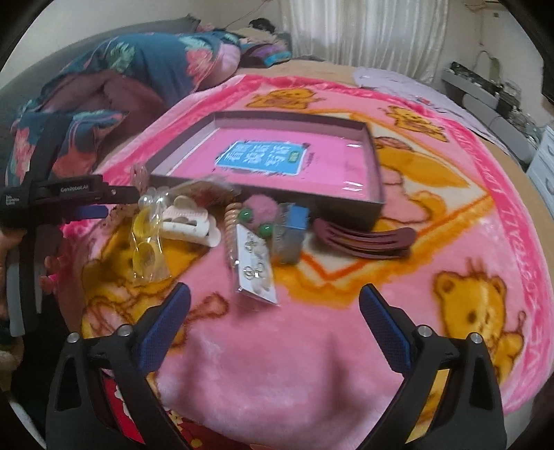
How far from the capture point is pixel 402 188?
10.26 inches

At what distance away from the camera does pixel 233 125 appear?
0.388 metres

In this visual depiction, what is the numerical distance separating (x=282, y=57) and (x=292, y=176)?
55.39 inches

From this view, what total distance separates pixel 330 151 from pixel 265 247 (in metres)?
0.211

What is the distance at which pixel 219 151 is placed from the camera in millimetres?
327

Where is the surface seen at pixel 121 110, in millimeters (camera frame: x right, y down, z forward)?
(-432, -329, 414)

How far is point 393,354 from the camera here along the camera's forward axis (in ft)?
0.224

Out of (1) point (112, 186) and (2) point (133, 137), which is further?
(2) point (133, 137)

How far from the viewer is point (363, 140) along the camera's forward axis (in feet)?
1.074

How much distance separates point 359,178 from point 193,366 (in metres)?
0.282

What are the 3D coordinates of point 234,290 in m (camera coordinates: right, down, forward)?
(-0.034, 0.053, 0.169)

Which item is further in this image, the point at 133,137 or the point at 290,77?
the point at 290,77

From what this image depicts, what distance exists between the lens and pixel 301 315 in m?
0.155

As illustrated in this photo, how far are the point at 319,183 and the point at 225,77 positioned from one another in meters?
0.817

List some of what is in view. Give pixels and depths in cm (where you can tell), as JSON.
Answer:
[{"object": "pink bear-print blanket", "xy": [277, 363], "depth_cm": 13.3}, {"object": "dark red hair clip", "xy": [364, 239], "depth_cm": 19.3}, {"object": "pink pompom", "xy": [263, 208], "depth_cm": 19.1}, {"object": "clear bag", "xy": [145, 242]}, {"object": "earring card", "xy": [255, 263], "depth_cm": 15.9}]

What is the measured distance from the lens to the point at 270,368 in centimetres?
13.1

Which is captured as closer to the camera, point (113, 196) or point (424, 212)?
point (113, 196)

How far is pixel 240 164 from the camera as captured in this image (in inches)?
11.50
